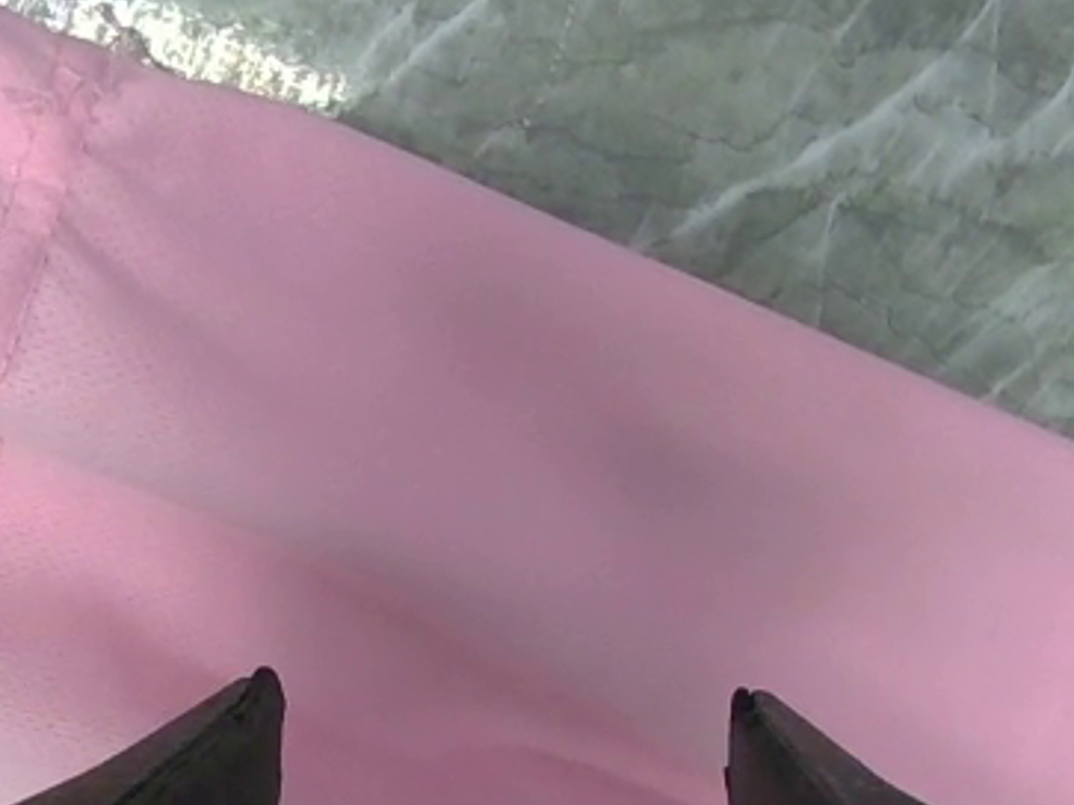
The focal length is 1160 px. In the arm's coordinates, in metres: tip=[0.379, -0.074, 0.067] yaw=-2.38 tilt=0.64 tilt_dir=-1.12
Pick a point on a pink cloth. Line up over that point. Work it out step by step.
Pink cloth: pixel (235, 389)
Going straight down, the gripper lands at: (449, 597)
Gap right in the image ≈ -0.033 m
Gap up in the image ≈ 0.036 m
Image right, in the arm's axes = (cos(yaw), sin(yaw)) = (cos(-2.38), sin(-2.38)) = (-0.724, -0.690)
Image up, in the arm's axes = (-sin(yaw), cos(yaw)) = (0.690, -0.724)
Move = gap right × image right + gap up × image up = -0.033 × (-0.724, -0.690) + 0.036 × (0.690, -0.724) = (0.049, -0.003) m
New position = tip + move = (0.379, -0.074) + (0.049, -0.003) = (0.428, -0.077) m
Length of the move = √(0.049² + (-0.003)²) = 0.049 m
Lined up to begin with (within 0.02 m)? 0.049 ≥ 0.02, so no
